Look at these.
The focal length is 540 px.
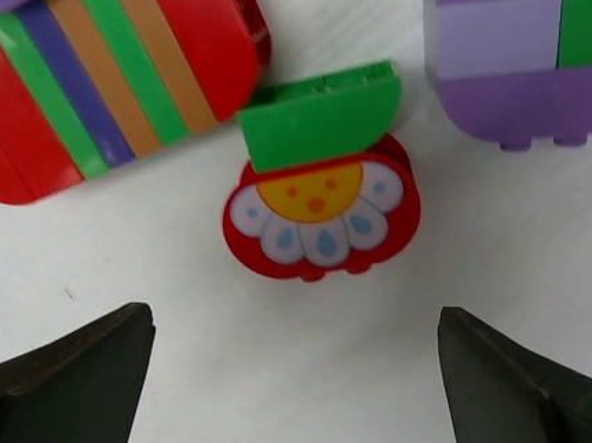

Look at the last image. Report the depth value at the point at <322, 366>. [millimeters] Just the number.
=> 236
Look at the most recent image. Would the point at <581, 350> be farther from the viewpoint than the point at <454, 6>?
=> Yes.
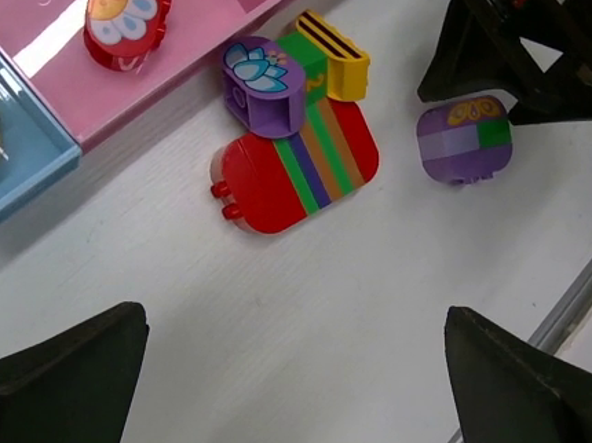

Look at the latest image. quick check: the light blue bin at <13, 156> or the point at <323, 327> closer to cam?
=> light blue bin at <13, 156>
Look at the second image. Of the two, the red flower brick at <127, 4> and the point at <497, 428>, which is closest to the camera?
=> point at <497, 428>
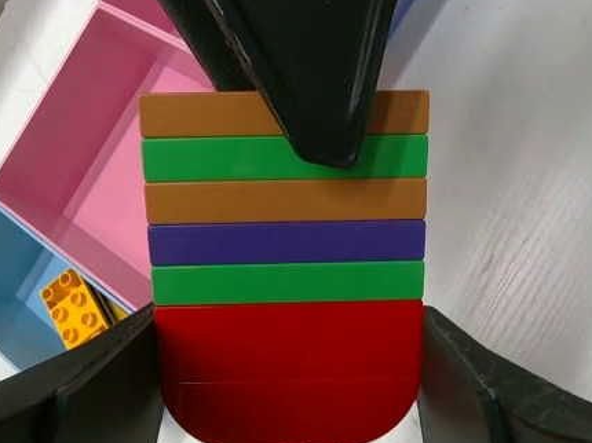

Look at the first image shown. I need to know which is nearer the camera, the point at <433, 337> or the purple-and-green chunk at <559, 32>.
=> purple-and-green chunk at <559, 32>
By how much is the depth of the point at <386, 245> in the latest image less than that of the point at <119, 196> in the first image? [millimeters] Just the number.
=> 86
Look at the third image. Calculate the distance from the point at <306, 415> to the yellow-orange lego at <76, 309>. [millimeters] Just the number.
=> 257
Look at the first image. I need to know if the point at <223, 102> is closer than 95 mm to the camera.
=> No.
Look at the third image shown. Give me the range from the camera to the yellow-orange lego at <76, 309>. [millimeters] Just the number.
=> 342
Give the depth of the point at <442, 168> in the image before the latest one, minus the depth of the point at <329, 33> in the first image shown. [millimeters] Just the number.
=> 228
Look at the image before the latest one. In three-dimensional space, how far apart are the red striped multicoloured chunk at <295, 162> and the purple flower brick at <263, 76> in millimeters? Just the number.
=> 58
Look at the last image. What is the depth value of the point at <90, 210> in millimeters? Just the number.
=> 423
